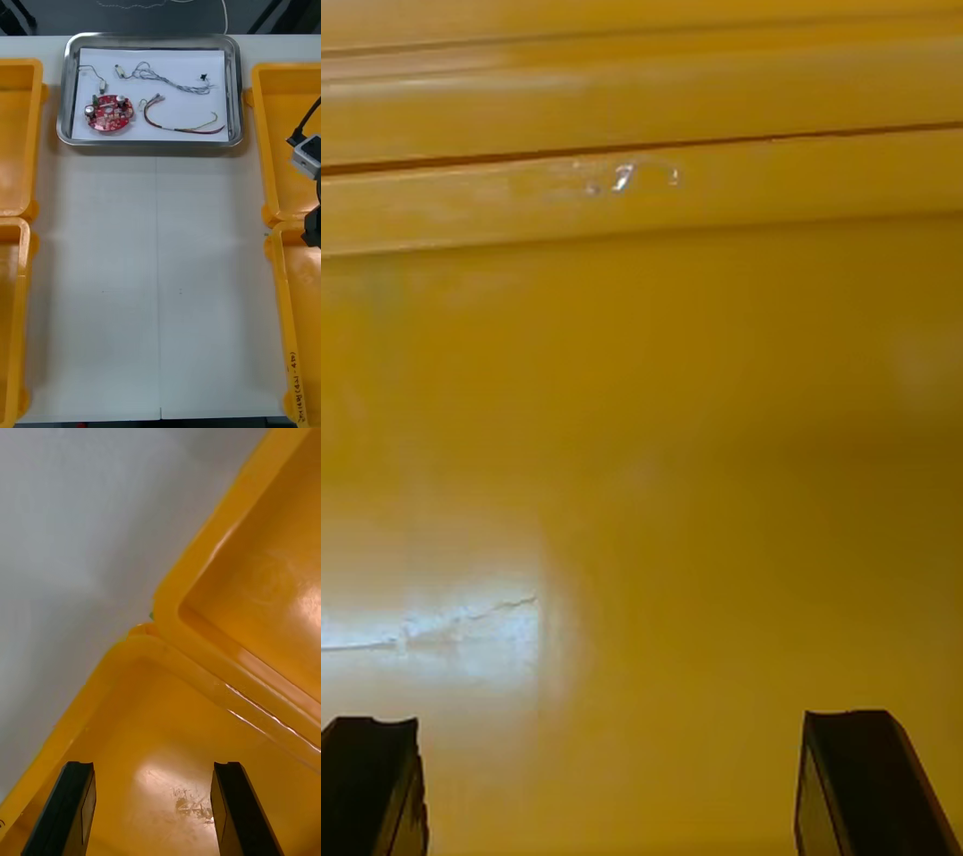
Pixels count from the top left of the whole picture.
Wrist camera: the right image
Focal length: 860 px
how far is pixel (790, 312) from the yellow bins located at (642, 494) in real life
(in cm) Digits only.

7

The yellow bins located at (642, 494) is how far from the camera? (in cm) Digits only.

25

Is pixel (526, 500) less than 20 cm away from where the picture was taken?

No

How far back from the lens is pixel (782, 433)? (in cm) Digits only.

24

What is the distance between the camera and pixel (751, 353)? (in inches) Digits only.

9

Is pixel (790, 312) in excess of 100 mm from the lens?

Yes

